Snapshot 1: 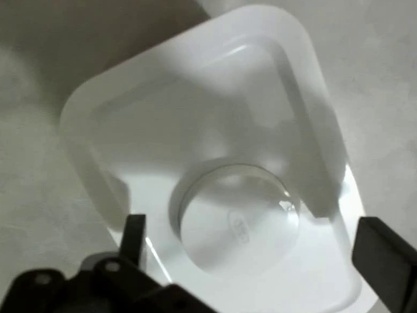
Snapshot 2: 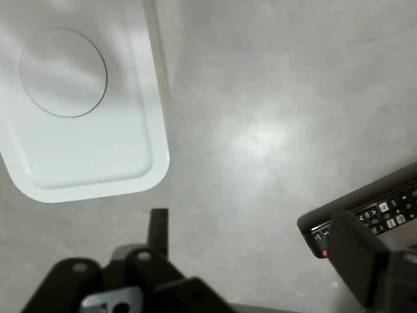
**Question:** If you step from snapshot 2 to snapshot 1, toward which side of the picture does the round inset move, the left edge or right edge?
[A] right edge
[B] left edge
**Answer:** [A]

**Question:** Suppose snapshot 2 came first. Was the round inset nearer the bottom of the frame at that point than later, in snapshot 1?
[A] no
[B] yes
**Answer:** [A]

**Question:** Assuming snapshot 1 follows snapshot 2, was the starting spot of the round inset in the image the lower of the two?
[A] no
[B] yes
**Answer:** [A]

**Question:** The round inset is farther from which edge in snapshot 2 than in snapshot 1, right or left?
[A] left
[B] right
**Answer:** [B]

